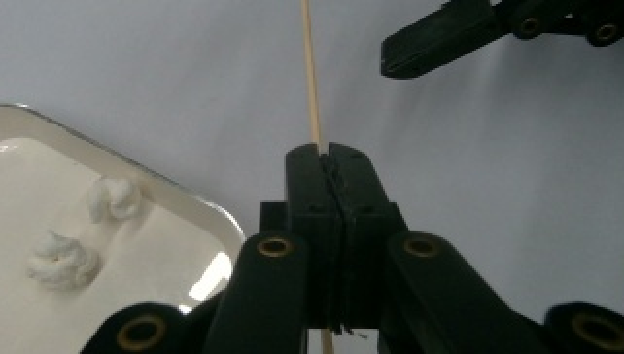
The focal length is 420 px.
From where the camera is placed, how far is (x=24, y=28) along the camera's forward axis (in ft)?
0.670

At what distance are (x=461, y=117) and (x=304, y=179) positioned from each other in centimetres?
12.9

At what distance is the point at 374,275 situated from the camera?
81 mm

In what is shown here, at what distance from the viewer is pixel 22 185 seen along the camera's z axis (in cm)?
17.2

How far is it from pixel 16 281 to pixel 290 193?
0.138 meters

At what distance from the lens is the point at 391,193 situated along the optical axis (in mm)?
182

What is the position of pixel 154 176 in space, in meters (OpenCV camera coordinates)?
(-0.061, 0.000, 0.159)

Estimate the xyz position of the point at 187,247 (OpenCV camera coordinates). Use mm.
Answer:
(-50, 28, 167)

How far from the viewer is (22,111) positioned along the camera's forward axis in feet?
0.547

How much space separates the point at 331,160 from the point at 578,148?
5.63 inches

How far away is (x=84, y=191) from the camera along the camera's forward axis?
17.3 cm

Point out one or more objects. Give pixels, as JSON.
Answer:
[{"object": "thin wooden skewer", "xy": [310, 59]}]

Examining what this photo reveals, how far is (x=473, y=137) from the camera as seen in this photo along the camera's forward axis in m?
0.194

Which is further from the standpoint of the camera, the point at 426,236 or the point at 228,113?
the point at 228,113

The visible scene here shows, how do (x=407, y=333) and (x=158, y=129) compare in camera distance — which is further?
(x=158, y=129)

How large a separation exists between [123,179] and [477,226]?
0.143 metres

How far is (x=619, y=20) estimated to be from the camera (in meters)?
0.134

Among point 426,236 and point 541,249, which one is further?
point 541,249
